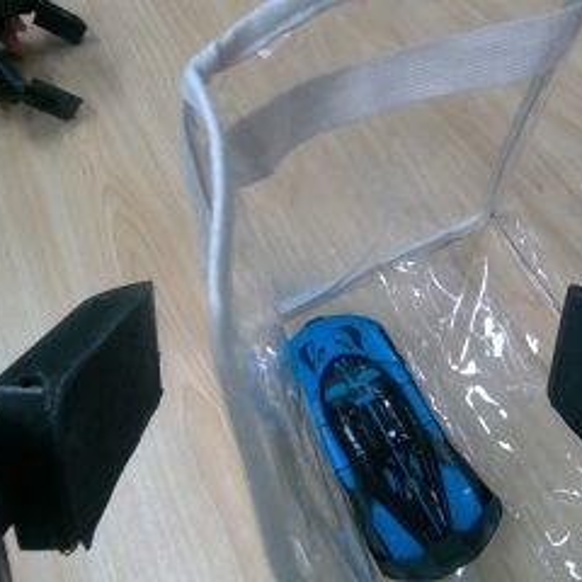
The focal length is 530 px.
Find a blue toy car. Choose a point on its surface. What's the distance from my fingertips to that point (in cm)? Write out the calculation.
Where the fingertips would meet: at (344, 321), depth ~ 11.2 cm
Blue toy car: at (425, 508), depth ~ 26.1 cm
Forward = object depth - fingertip depth = 26.1 - 11.2 = 14.9 cm
Right of the fingertips ~ 5.2 cm
Down from the fingertips ~ 10.1 cm
Total distance = sqrt(forward**2 + right**2 + down**2) = sqrt(14.9**2 + 5.2**2 + 10.1**2) = 18.7 cm
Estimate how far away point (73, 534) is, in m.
0.068
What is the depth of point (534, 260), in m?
0.355
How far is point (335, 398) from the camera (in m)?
0.292
